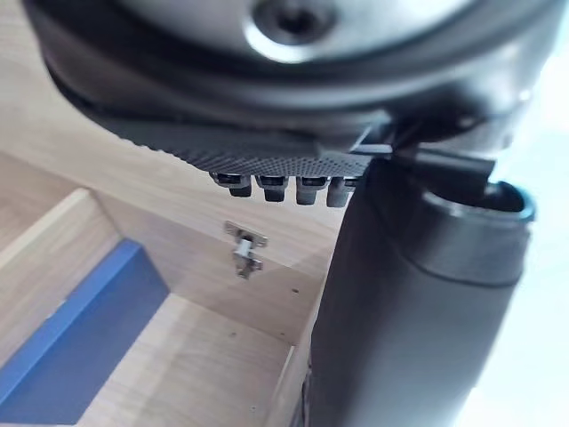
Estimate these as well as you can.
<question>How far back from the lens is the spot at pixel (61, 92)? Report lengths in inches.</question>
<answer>roughly 2.0 in</answer>
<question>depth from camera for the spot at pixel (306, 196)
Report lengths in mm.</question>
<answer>roughly 141 mm</answer>
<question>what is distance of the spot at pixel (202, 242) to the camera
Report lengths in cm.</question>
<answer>roughly 35.9 cm</answer>
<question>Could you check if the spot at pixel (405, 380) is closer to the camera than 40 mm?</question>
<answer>no</answer>
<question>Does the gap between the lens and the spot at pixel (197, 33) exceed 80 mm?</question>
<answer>no</answer>
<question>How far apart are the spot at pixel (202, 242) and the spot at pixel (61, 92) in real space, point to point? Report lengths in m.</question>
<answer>roughly 0.322 m</answer>
